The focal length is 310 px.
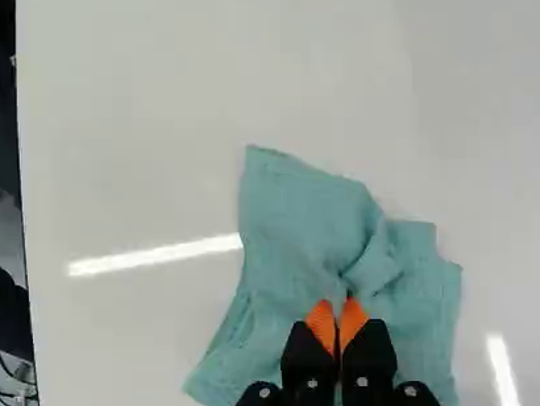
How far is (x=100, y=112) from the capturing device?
0.959ft

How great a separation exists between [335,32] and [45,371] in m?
0.339

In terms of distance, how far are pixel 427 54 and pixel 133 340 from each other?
0.315 m

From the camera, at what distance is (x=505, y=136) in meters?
0.224

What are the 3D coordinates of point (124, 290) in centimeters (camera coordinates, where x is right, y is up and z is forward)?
(-10.5, -6.6, 25.0)

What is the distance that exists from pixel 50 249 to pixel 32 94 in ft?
0.423

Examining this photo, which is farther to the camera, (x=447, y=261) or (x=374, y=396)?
(x=447, y=261)

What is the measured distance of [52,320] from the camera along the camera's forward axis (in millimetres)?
253

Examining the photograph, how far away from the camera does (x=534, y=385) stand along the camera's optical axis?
6.76 inches

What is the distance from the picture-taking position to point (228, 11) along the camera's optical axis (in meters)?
0.298

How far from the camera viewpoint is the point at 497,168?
0.219 meters

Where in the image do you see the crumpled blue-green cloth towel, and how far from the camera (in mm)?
(303,237), 214 mm

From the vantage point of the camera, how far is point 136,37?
0.306 metres

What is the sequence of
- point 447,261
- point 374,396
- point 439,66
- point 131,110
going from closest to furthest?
point 374,396, point 447,261, point 439,66, point 131,110

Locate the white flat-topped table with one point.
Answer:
(140, 377)

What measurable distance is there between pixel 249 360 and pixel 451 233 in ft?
0.554

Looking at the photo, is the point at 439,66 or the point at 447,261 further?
the point at 439,66

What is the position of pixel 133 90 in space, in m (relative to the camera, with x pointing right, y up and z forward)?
(-0.104, 0.086, 0.293)

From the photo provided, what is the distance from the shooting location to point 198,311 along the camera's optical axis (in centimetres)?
23.5
